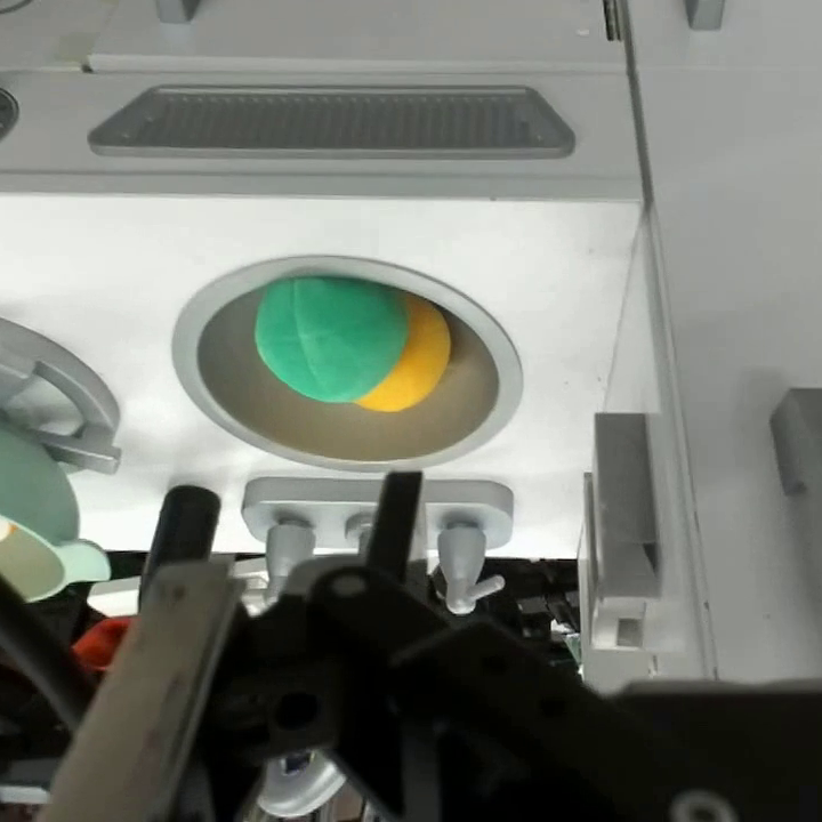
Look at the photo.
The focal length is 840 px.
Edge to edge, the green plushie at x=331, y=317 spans 2.5 inches.
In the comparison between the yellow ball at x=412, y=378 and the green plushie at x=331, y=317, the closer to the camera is the green plushie.
